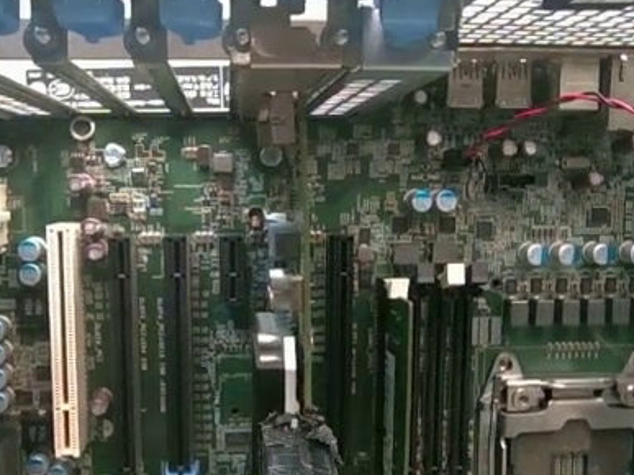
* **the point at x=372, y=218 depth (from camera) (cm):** 25
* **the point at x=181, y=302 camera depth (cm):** 24
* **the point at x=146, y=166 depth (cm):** 24
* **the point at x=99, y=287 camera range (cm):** 24
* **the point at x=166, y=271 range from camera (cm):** 24
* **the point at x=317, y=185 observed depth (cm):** 25
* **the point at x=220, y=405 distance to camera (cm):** 25
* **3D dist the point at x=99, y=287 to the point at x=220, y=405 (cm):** 7
